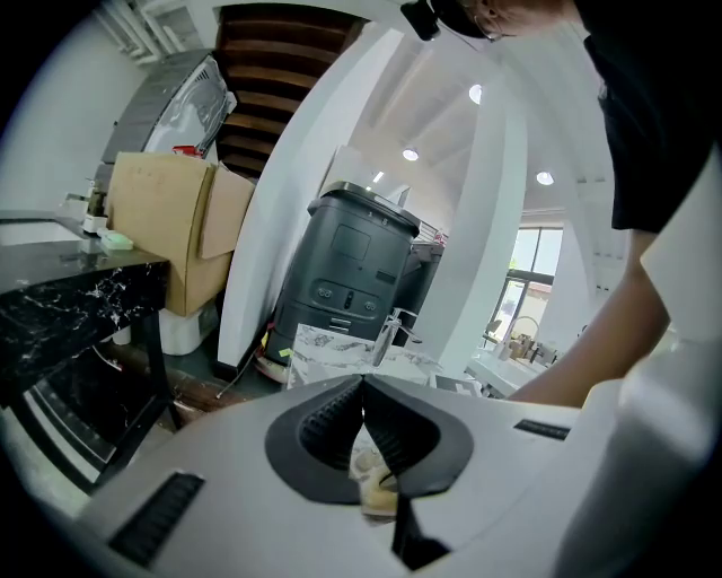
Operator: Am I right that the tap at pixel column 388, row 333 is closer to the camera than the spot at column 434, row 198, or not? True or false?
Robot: True.
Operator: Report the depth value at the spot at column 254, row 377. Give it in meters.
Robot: 0.723
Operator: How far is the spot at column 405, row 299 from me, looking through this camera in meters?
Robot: 1.169
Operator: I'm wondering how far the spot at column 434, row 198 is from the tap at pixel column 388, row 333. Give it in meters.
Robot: 5.729
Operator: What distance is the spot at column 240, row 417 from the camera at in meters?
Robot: 0.052
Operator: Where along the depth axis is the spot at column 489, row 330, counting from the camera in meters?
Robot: 2.711
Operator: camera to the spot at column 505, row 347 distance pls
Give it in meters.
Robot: 0.888
